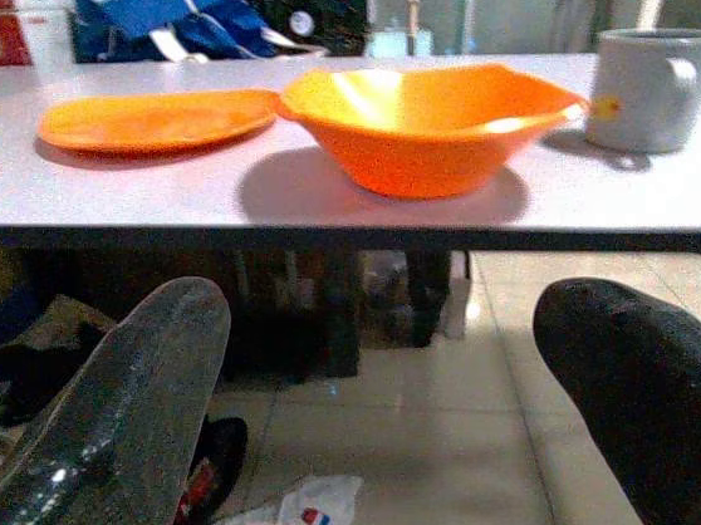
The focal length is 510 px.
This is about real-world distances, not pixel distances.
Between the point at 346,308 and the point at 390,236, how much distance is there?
84.2 cm

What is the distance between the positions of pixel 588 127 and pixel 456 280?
85.5 cm

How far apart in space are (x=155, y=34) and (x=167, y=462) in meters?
1.082

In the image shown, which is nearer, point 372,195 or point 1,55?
point 372,195

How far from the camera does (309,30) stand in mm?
1169

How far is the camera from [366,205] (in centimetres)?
30.7

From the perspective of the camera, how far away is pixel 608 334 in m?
0.081

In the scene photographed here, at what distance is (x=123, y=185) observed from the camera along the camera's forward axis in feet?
1.146

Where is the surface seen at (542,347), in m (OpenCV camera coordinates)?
(0.039, 0.017, 0.104)

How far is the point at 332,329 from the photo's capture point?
1142mm

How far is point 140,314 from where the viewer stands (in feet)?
0.259

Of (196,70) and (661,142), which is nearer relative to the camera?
(661,142)

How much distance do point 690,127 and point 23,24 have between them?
1073mm

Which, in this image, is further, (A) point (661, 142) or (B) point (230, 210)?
(A) point (661, 142)

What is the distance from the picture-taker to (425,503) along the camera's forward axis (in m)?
0.916

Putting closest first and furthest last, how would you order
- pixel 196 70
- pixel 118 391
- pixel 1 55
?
pixel 118 391
pixel 196 70
pixel 1 55

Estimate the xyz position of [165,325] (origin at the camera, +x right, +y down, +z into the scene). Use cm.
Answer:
(-2.8, 0.9, 7.5)

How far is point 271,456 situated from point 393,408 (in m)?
0.281

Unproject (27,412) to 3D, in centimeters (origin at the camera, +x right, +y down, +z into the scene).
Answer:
(-49.4, 22.9, 76.7)

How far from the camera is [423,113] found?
40.0 cm

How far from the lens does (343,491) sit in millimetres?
926

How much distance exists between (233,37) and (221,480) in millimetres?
858

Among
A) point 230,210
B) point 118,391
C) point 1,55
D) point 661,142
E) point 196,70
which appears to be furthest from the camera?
point 1,55
